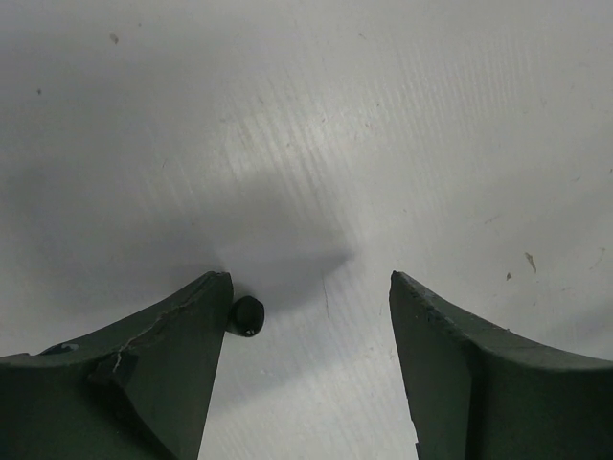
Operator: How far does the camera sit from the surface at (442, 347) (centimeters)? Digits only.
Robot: 8.6
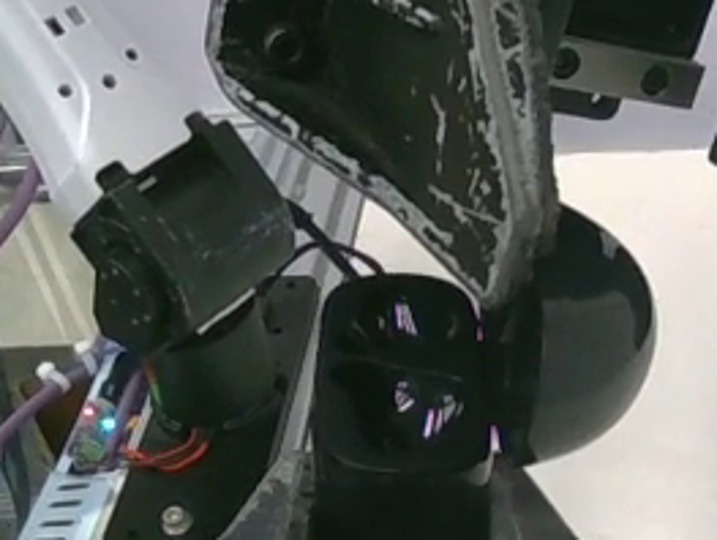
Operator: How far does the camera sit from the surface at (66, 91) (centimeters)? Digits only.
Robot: 44.0
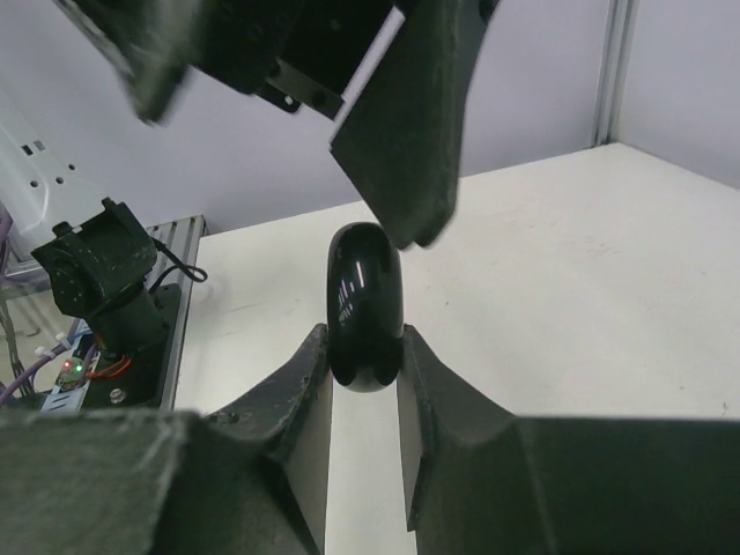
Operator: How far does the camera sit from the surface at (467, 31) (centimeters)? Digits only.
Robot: 12.6
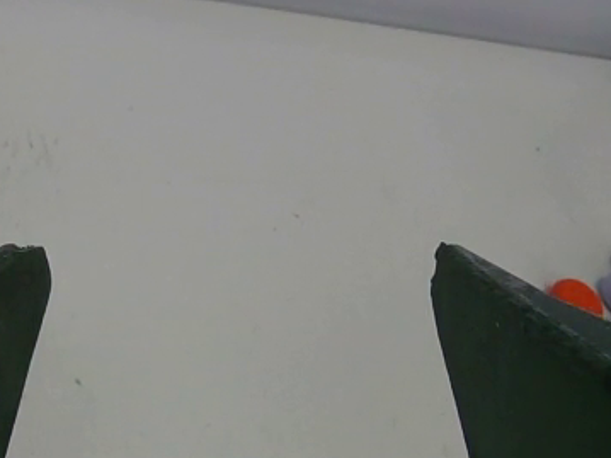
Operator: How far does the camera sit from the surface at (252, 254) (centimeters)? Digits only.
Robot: 54.0
